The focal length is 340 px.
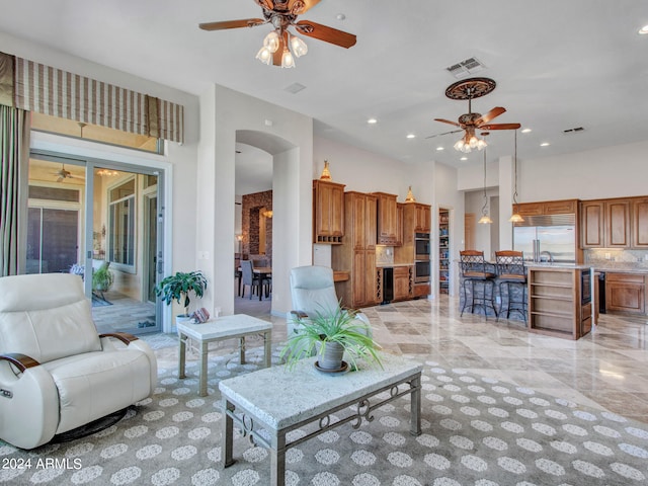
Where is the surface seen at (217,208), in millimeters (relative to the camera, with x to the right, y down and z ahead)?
(-1487, -486, 4762)

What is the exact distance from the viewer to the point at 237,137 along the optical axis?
5.49m

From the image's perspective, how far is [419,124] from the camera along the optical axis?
20.0 feet

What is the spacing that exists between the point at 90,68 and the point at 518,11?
188 inches

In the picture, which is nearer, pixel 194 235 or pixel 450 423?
pixel 450 423

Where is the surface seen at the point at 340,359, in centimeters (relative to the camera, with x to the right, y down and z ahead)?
(10, 73, 212)

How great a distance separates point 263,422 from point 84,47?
4.52 m

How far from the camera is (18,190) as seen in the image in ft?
12.1

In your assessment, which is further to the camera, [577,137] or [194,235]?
[577,137]

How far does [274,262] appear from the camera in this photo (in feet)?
20.6

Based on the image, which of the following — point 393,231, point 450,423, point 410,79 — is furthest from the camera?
point 393,231

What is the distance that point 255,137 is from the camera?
18.3ft

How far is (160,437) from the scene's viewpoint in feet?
7.30

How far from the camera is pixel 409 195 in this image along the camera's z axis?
322 inches

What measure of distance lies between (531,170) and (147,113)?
319 inches

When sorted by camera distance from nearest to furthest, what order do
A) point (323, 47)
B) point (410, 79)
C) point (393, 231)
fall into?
point (323, 47) < point (410, 79) < point (393, 231)

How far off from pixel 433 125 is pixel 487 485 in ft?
18.4

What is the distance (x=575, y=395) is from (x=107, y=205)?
565 centimetres

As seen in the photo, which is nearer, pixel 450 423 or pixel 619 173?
pixel 450 423

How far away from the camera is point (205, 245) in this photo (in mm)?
4930

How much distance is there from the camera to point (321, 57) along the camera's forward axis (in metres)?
3.99

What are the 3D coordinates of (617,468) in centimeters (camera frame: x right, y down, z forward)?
(168, 129, 196)

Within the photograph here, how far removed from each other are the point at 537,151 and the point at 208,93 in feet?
22.6
